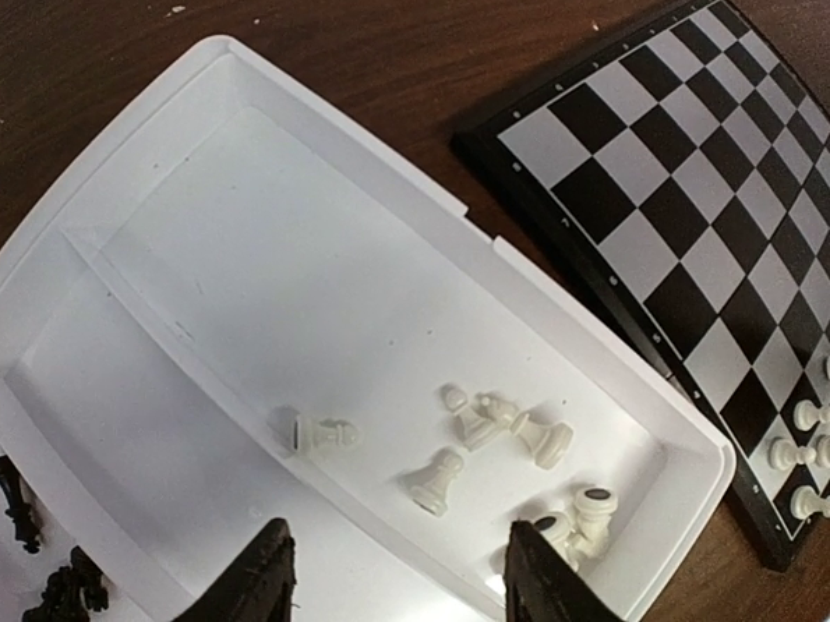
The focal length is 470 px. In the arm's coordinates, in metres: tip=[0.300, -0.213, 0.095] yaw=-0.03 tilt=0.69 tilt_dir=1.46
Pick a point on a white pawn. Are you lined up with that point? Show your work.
White pawn: pixel (428, 492)
Where the gripper would land if lowered straight down: (386, 491)
Error right in the picture ≈ 0.015 m
Error up in the picture ≈ 0.000 m
Picture right, in the arm's axes = (cos(yaw), sin(yaw)) = (cos(-0.03), sin(-0.03)) = (1.000, -0.030)
Picture up, in the arm's axes = (-sin(yaw), cos(yaw)) = (0.030, 1.000)
Move = error right × picture right + error up × picture up = 0.015 × (1.000, -0.030) + 0.000 × (0.030, 1.000) = (0.015, 0.000) m
Goal = tip + move = (0.300, -0.213) + (0.015, 0.000) = (0.315, -0.213) m
Length of the move = √(0.015² + 0.000²) = 0.015 m
Lined up (within 0.02 m)? 0.015 < 0.02, so yes
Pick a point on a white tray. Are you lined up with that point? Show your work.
White tray: pixel (239, 265)
Where the gripper would land if lowered straight down: (386, 491)
Error right in the picture ≈ -0.063 m
Error up in the picture ≈ 0.088 m
Picture right, in the arm's axes = (cos(yaw), sin(yaw)) = (cos(-0.03), sin(-0.03)) = (1.000, -0.030)
Picture up, in the arm's axes = (-sin(yaw), cos(yaw)) = (0.030, 1.000)
Move = error right × picture right + error up × picture up = -0.063 × (1.000, -0.030) + 0.088 × (0.030, 1.000) = (-0.060, 0.090) m
Goal = tip + move = (0.300, -0.213) + (-0.060, 0.090) = (0.240, -0.123) m
Length of the move = √((-0.060)² + 0.090²) = 0.108 m
Lined up (within 0.02 m)? 0.108 ≥ 0.02, so no
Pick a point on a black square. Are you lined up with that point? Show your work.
Black square: pixel (589, 193)
Where the gripper would land if lowered straight down: (386, 491)
Error right in the picture ≈ 0.086 m
Error up in the picture ≈ 0.123 m
Picture right, in the arm's axes = (cos(yaw), sin(yaw)) = (cos(-0.03), sin(-0.03)) = (1.000, -0.030)
Picture up, in the arm's axes = (-sin(yaw), cos(yaw)) = (0.030, 1.000)
Move = error right × picture right + error up × picture up = 0.086 × (1.000, -0.030) + 0.123 × (0.030, 1.000) = (0.090, 0.120) m
Goal = tip + move = (0.300, -0.213) + (0.090, 0.120) = (0.390, -0.093) m
Length of the move = √(0.090² + 0.120²) = 0.150 m
Lined up (within 0.02 m)? 0.150 ≥ 0.02, so no
